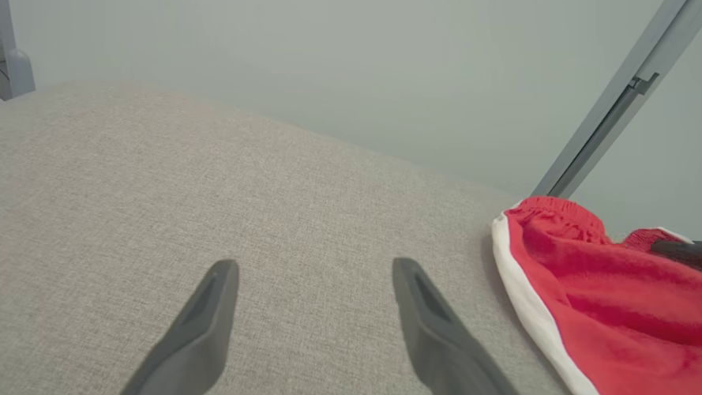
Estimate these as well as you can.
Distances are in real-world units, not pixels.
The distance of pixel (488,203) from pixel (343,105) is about 360 millimeters.
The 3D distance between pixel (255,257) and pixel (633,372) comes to 229 millimeters.
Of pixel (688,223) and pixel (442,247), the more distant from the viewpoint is pixel (688,223).
